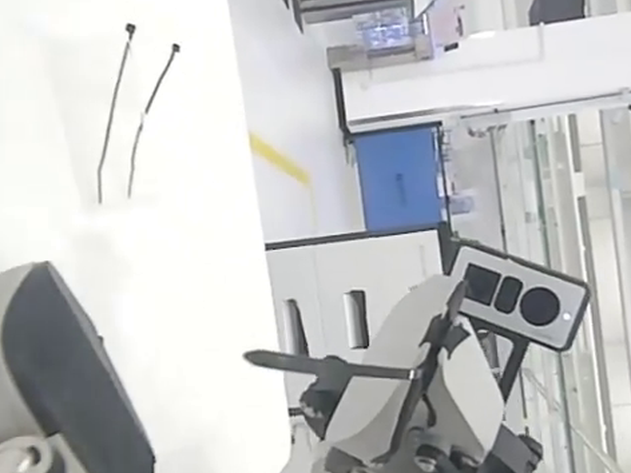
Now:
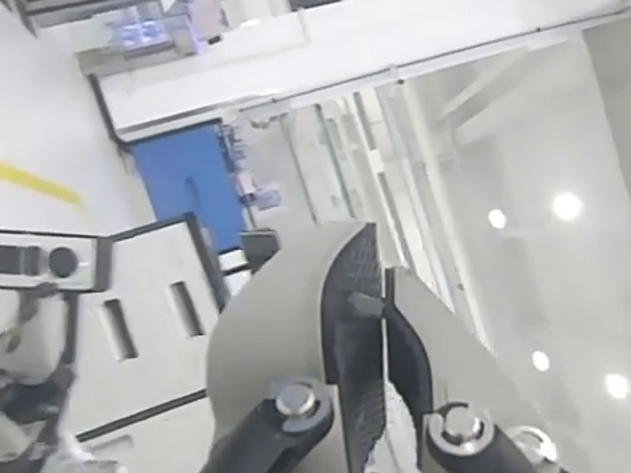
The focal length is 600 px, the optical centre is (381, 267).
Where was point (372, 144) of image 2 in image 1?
[577, 166]
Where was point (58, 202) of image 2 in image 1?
[295, 182]
